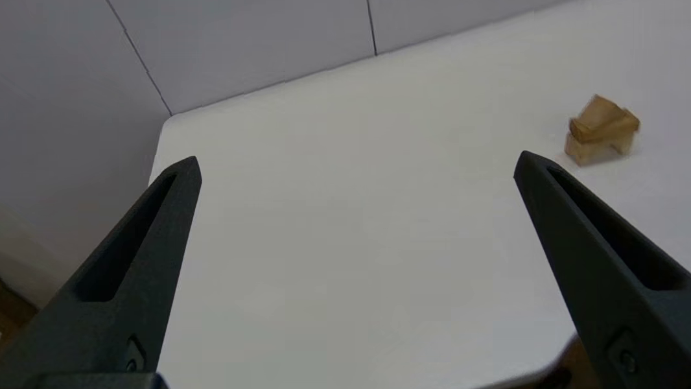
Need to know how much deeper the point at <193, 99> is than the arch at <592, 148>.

28.4 centimeters

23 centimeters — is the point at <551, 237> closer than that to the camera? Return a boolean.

true

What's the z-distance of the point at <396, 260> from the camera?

44.2 centimeters

